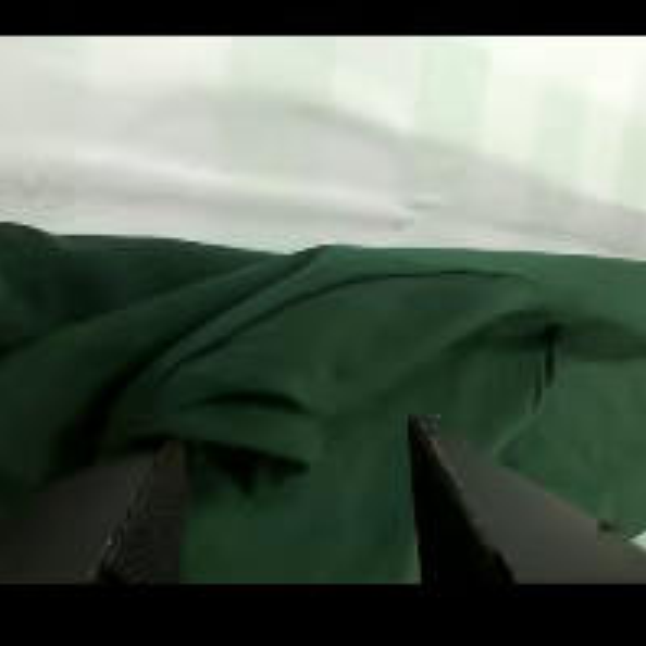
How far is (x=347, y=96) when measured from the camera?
0.235 metres

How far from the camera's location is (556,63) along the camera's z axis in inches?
12.21

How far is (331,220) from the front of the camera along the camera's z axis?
24.0cm

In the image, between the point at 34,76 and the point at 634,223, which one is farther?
the point at 634,223

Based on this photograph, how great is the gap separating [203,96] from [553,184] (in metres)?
0.176

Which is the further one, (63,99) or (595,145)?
(595,145)

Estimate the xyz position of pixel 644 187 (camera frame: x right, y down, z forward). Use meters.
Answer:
(0.156, -0.066, 0.382)

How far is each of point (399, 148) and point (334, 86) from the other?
3.5 cm

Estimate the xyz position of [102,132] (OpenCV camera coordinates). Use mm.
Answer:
(-52, -45, 183)

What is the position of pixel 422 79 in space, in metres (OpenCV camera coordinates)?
(0.033, -0.080, 0.257)

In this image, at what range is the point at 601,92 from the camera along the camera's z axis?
338 mm

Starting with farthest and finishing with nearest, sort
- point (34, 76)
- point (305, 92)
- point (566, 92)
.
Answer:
point (566, 92)
point (305, 92)
point (34, 76)

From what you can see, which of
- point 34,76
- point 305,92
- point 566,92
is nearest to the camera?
point 34,76

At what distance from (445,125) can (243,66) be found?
0.089 m

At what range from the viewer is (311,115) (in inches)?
8.92

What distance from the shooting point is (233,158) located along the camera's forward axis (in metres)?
0.210

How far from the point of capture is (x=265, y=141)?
8.54 inches

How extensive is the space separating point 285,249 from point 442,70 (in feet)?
0.287

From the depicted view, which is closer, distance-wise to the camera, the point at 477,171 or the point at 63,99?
the point at 63,99

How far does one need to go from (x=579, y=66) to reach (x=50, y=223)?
235 millimetres

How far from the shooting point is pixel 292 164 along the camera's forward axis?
225 mm

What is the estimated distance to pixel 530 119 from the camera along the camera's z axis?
304 millimetres

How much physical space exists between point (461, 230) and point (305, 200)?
7.9 centimetres
